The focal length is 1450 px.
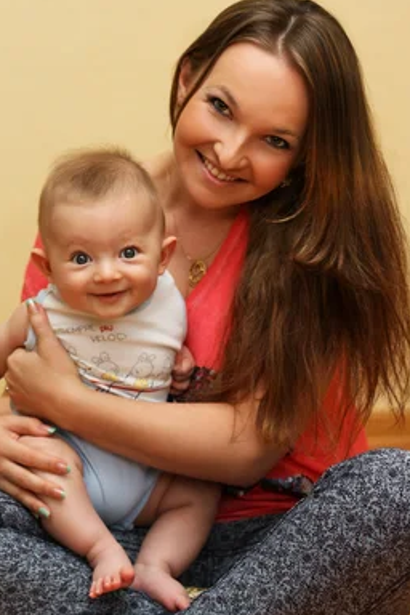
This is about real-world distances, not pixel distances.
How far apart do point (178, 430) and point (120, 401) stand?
0.26 ft

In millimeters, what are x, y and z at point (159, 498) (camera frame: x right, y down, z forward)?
(-59, 247, 1865)

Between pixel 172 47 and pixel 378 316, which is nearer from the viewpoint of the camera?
pixel 378 316

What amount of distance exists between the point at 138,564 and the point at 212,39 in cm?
68

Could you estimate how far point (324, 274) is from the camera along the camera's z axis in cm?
185

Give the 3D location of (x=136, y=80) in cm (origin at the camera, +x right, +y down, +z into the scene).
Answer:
(-15, -50, 317)

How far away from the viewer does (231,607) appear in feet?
5.49

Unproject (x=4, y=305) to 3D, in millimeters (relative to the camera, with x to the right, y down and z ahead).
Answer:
(-443, -5, 3181)

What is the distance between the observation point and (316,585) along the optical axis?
1.65 m

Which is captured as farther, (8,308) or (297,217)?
(8,308)

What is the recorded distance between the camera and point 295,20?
1.84 metres

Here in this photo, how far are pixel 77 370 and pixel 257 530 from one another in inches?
12.9

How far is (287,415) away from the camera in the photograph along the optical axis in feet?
5.92

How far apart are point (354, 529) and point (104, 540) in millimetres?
312

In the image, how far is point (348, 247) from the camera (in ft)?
6.01

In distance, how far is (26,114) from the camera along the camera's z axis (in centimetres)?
313

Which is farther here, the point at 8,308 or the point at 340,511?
the point at 8,308

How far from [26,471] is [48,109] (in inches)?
59.7

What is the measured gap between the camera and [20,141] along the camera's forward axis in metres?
3.14

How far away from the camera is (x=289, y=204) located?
75.1 inches

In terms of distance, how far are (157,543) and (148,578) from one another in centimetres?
5
